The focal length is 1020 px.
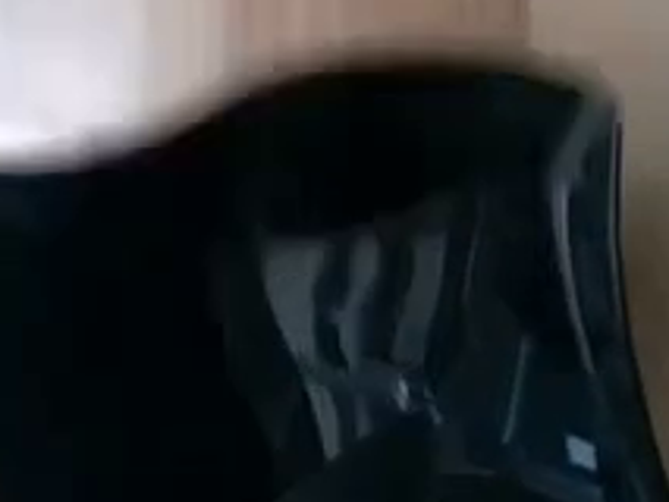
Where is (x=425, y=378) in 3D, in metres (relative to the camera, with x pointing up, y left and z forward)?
(-0.015, -0.011, 0.117)

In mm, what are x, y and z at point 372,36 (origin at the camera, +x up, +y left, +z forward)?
(27, -5, 130)

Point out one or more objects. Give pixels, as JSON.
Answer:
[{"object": "glossy black plate", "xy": [369, 400]}]

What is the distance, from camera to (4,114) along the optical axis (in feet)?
0.532

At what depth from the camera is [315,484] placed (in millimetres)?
87

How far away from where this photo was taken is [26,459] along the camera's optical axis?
13.3 centimetres

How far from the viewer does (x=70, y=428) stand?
131 millimetres

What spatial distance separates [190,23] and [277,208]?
0.121ft

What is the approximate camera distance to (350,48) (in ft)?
0.432

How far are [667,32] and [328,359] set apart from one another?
2.14 inches

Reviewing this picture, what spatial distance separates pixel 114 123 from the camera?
153mm

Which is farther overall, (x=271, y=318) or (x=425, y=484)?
(x=271, y=318)

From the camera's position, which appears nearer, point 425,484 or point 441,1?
point 425,484

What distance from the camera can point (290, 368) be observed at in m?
0.124

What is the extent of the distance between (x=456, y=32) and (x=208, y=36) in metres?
0.036

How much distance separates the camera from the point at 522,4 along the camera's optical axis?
4.70 inches

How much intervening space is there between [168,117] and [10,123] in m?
0.028
